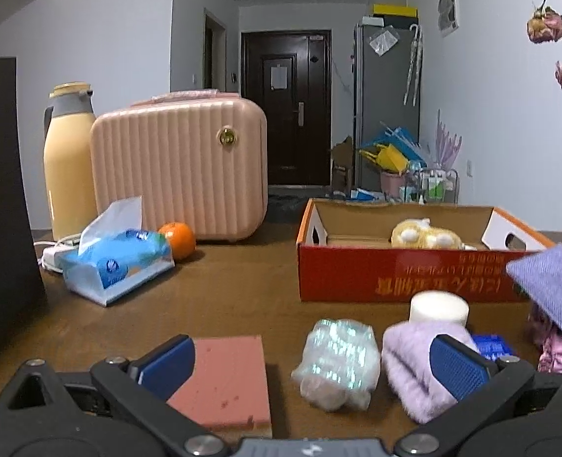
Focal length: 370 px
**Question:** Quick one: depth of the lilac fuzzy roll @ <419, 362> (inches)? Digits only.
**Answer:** 9.1

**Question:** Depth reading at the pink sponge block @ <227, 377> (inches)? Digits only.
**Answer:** 9.9

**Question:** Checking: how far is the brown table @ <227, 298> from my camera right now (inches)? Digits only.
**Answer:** 17.3

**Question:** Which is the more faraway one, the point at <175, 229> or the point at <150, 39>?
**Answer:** point at <150, 39>

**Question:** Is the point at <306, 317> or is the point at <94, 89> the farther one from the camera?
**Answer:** point at <94, 89>

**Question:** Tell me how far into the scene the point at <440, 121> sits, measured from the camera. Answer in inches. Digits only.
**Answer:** 93.1

